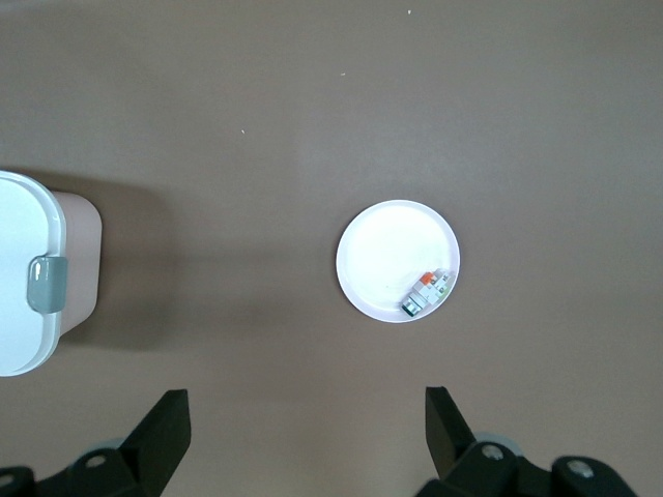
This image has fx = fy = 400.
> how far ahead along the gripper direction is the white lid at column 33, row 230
292 mm
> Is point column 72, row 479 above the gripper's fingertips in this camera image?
no
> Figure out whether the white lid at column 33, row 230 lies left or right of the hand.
left
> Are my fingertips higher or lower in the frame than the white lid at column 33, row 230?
lower
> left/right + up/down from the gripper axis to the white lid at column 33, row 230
left by 323 mm and up by 49 mm
